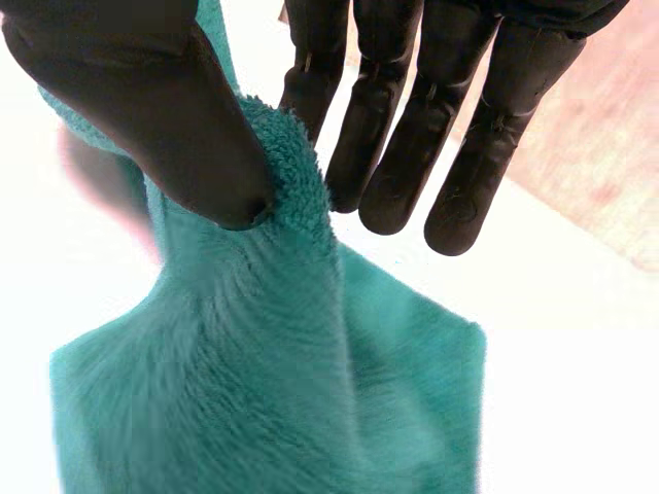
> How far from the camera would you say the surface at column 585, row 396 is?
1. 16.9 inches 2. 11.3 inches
2. 11.3 inches
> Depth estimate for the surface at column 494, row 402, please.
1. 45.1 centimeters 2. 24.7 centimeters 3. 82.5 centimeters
2. 24.7 centimeters
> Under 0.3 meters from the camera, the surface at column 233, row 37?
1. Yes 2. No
2. No
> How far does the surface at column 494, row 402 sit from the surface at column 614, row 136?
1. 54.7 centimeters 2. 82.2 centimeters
1. 54.7 centimeters
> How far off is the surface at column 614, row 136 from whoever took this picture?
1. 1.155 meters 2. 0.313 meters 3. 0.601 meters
3. 0.601 meters
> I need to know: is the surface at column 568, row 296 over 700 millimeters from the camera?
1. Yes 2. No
2. No
